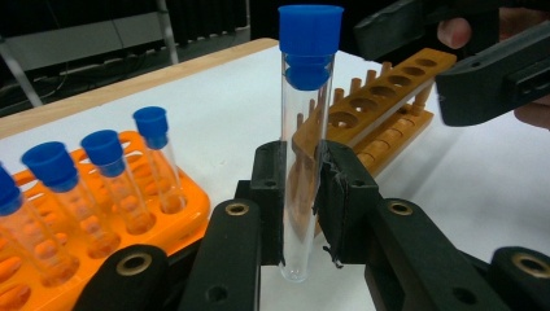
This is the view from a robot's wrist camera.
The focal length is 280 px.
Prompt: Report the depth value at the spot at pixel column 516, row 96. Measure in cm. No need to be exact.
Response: I'd say 10cm.

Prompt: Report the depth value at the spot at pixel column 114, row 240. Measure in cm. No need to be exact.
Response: Depth: 16cm.

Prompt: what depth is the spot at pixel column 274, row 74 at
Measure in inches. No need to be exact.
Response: 18in or so.

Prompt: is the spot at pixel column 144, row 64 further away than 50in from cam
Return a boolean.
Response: true

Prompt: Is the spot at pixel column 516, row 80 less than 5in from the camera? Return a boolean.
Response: true

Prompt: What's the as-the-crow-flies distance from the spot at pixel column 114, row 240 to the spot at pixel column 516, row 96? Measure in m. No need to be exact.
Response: Roughly 0.20m.

